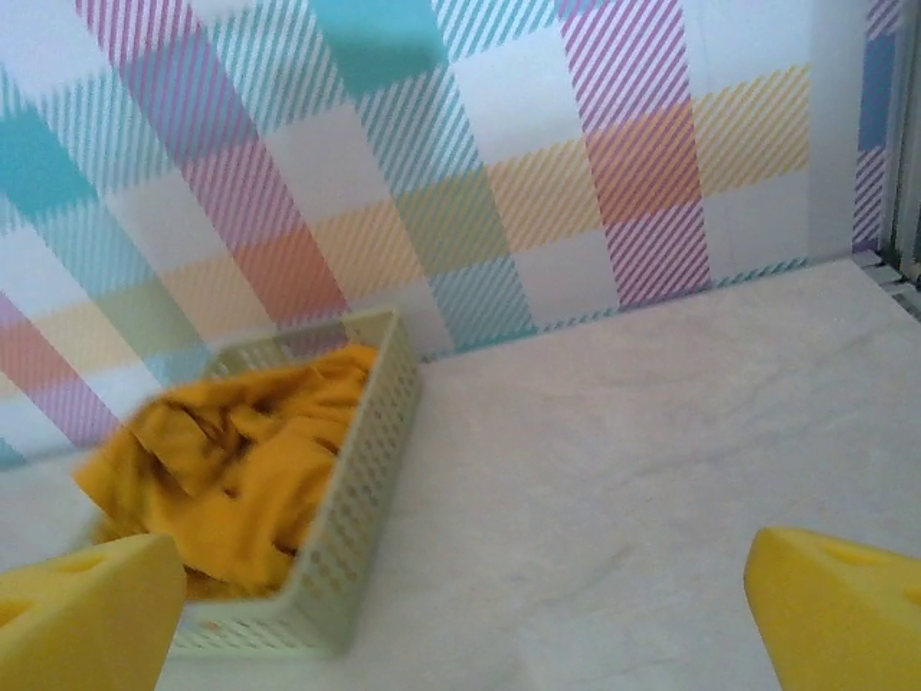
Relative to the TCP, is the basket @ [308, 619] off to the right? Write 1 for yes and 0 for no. 0
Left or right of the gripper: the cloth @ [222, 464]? Left.
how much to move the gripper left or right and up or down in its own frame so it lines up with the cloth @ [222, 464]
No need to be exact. Left by 0.17 m, down by 0.19 m.
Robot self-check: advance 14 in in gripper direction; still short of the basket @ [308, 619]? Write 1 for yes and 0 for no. 0
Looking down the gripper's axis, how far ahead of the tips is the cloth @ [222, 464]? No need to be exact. About 0.26 m.
